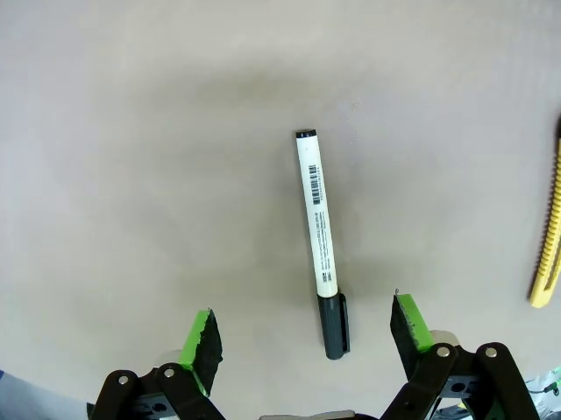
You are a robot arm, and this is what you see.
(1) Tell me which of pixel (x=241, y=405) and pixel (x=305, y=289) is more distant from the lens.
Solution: pixel (x=241, y=405)
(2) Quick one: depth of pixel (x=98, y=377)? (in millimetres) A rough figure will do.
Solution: 218
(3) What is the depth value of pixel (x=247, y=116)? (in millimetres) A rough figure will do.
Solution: 147
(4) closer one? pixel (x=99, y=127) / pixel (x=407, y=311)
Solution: pixel (x=407, y=311)
